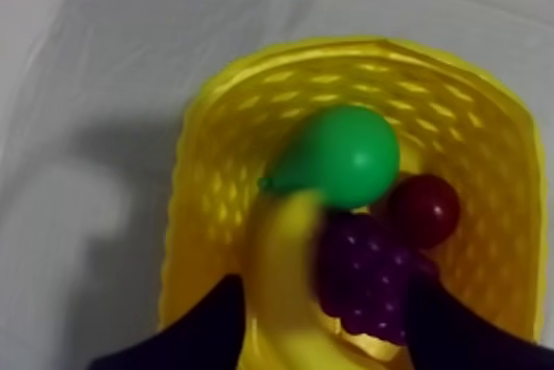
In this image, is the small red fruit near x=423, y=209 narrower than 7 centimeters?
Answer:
Yes.
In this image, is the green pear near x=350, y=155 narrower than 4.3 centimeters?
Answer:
No.
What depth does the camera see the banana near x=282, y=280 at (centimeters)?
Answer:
25.2
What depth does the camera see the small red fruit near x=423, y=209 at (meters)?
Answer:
0.268
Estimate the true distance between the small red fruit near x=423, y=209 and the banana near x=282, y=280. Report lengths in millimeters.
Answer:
105
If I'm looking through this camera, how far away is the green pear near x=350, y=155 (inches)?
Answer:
10.1
